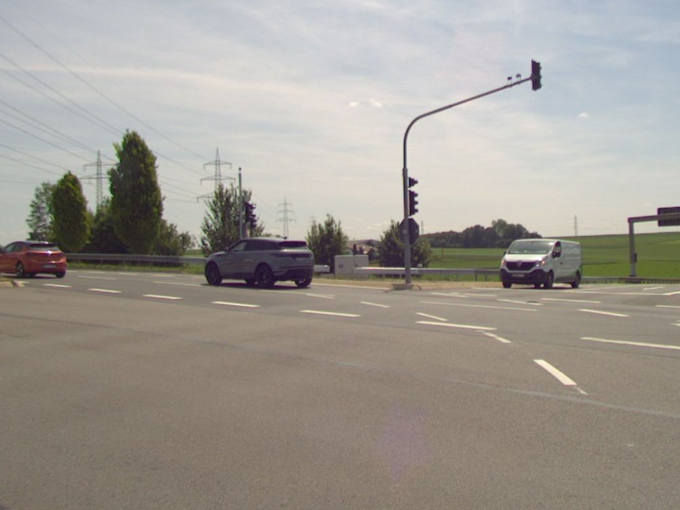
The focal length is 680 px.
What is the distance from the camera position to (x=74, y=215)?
54.4 meters

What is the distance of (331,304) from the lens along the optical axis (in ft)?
54.5

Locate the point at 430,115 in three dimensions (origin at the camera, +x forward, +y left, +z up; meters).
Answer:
(22.34, -3.04, 4.52)

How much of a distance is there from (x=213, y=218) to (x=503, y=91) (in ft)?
88.6

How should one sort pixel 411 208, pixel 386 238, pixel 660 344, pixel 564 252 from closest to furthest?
pixel 660 344, pixel 411 208, pixel 564 252, pixel 386 238

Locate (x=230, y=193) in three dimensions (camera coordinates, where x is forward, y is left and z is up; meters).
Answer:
(42.51, 6.88, 3.76)

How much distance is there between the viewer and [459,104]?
71.0ft

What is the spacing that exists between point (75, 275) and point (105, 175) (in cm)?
2270

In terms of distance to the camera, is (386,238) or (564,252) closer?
(564,252)

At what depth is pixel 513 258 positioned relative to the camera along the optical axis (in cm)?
2567

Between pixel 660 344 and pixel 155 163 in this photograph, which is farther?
pixel 155 163

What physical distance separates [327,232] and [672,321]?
156 feet

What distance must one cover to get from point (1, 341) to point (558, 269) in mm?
20712

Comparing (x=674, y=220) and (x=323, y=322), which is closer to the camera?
(x=323, y=322)

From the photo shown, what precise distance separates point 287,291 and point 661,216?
175 ft

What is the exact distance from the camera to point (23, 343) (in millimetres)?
10113

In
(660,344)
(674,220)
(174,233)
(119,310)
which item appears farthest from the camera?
(174,233)

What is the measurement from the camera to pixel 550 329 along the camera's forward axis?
11.3 metres

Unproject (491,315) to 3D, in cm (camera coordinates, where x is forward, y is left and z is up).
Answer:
(1369, -308, -119)

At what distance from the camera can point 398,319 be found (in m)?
12.9

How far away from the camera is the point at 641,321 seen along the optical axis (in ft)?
42.4

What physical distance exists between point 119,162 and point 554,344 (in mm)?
43069

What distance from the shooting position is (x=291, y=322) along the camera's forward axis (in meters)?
12.3
